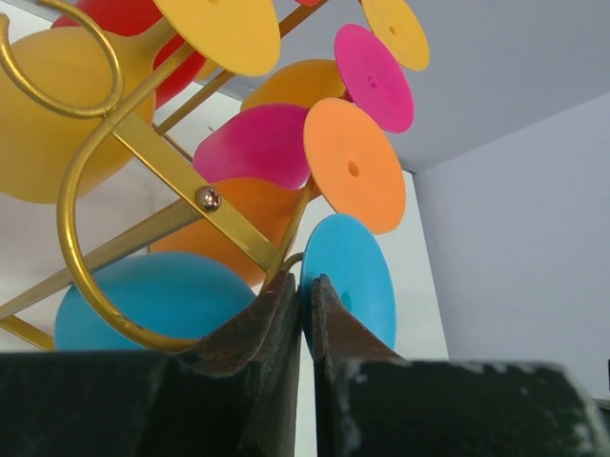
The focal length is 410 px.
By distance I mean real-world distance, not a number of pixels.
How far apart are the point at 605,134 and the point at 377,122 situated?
0.764 meters

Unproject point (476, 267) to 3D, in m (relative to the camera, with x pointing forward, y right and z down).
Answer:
(0.912, 0.384, 0.087)

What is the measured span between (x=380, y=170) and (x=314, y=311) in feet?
0.432

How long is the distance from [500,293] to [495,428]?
36.91 inches

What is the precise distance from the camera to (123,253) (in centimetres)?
18.4

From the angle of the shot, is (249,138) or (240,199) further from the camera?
(249,138)

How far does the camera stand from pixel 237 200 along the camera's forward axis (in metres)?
0.247

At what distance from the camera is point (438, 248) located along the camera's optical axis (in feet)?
3.220

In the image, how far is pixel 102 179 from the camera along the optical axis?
24.2cm

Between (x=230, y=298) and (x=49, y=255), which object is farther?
(x=49, y=255)

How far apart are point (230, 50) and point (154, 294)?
0.114 metres

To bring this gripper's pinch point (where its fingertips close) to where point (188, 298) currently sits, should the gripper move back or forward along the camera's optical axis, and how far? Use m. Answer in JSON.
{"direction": "forward", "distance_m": 0.046}

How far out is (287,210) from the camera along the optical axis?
236 millimetres

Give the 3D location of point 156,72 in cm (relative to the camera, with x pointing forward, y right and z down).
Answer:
(14.3, -5.1, -5.3)

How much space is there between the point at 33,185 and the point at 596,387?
2.938ft

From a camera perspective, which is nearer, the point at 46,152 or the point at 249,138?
the point at 46,152

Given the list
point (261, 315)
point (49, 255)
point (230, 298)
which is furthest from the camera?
point (49, 255)

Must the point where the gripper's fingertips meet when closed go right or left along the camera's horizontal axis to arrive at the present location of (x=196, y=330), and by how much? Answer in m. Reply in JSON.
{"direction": "left", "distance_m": 0.049}

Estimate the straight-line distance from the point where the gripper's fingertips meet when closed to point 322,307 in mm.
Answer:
44

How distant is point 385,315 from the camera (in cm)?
18.4

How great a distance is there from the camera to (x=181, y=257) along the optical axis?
221mm

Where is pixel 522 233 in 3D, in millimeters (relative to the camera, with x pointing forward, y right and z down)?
(853, 460, 11)

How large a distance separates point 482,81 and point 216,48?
0.684 m

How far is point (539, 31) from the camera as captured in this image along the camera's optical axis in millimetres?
609

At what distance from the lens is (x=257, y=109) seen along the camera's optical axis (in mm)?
312

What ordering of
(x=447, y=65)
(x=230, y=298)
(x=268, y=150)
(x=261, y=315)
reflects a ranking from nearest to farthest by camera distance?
(x=261, y=315) → (x=230, y=298) → (x=268, y=150) → (x=447, y=65)

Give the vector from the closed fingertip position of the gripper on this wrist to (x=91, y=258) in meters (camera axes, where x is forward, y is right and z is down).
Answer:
(0.051, -0.102, -0.004)
